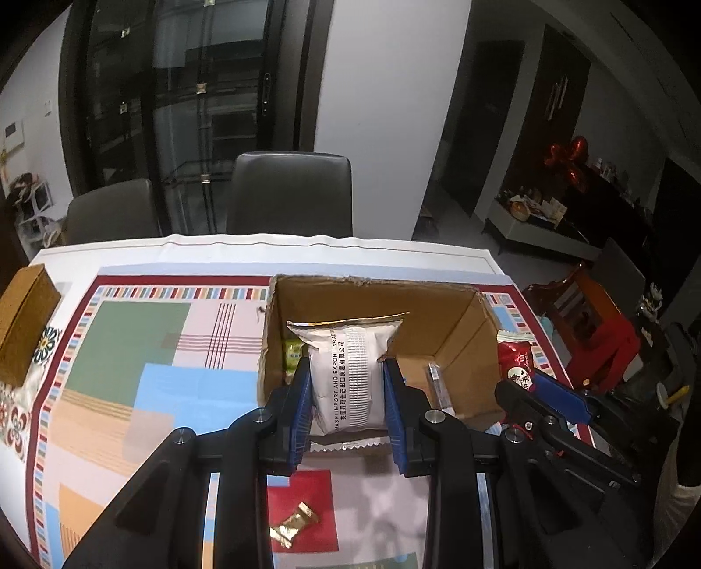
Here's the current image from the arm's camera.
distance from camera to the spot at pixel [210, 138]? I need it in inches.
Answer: 42.3 in.
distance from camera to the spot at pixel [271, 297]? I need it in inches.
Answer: 9.3 in.
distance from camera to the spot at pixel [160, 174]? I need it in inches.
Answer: 45.2 in.
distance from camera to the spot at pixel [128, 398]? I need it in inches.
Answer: 10.5 in.
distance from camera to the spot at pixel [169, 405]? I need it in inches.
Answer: 11.0 in.
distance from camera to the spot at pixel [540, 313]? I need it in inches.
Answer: 29.0 in.
